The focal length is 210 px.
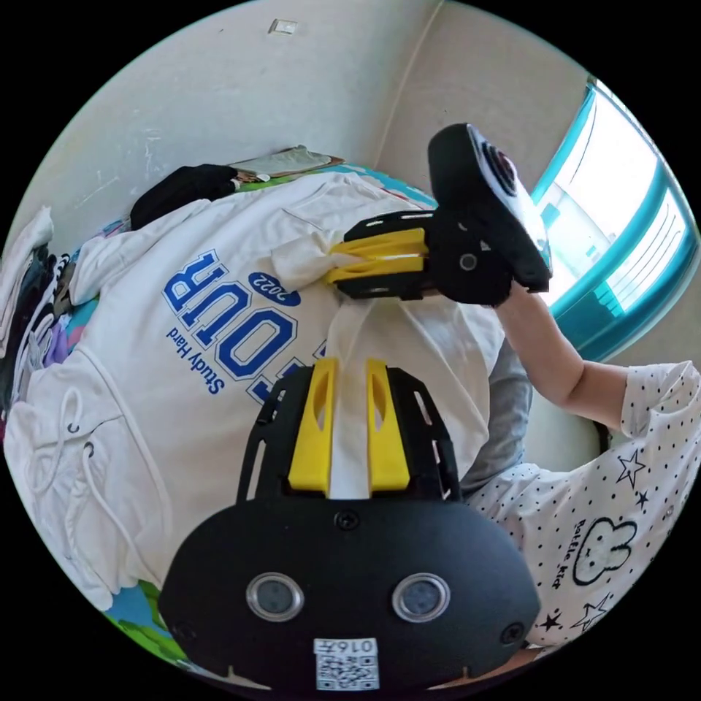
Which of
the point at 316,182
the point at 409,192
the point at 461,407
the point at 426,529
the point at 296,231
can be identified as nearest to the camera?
the point at 426,529

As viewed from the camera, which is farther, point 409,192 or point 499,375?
point 409,192

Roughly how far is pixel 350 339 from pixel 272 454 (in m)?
0.16

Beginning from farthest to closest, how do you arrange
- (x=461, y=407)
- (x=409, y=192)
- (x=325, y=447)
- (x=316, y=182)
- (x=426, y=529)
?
(x=409, y=192), (x=316, y=182), (x=461, y=407), (x=325, y=447), (x=426, y=529)

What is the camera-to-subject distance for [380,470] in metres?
0.06

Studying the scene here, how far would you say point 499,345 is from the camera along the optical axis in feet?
0.89

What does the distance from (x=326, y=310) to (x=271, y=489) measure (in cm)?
20.3

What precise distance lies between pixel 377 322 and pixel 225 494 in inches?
9.13

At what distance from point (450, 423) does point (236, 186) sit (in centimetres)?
67.2

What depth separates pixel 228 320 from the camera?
207mm

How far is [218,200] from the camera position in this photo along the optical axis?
0.29 metres

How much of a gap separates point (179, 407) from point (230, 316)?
114mm

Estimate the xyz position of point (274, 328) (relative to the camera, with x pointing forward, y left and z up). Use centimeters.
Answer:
(21.3, 8.6, 3.1)

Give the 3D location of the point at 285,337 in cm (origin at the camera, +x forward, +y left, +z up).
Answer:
(21.0, 7.3, 2.0)

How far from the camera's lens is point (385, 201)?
385 mm

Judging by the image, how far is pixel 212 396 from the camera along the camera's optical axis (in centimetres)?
16.9

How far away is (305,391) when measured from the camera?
0.10 m

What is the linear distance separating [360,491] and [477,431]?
0.482 feet

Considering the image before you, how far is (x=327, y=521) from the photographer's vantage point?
44 millimetres

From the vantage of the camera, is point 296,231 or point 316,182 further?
point 316,182

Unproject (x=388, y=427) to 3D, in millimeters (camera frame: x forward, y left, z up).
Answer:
(78, -14, -28)

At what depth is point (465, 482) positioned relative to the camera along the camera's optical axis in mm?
361

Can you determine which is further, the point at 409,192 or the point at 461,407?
the point at 409,192
